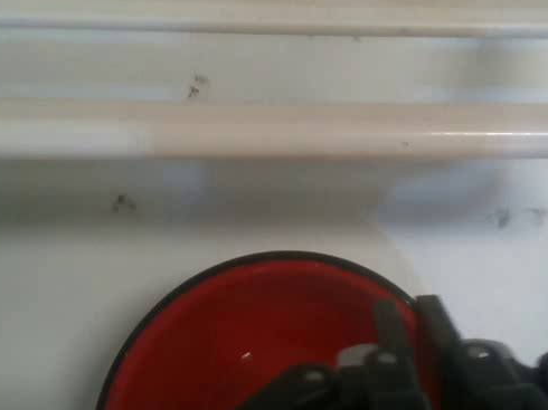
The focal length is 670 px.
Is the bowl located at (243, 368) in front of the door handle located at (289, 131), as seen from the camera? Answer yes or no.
No
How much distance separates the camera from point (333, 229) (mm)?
The camera is 350mm from point (333, 229).
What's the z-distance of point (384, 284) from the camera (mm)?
Looks like 295mm.
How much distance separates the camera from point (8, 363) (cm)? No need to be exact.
Its depth is about 32cm.
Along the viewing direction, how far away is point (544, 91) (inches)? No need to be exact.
15in from the camera.
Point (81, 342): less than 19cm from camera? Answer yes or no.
No
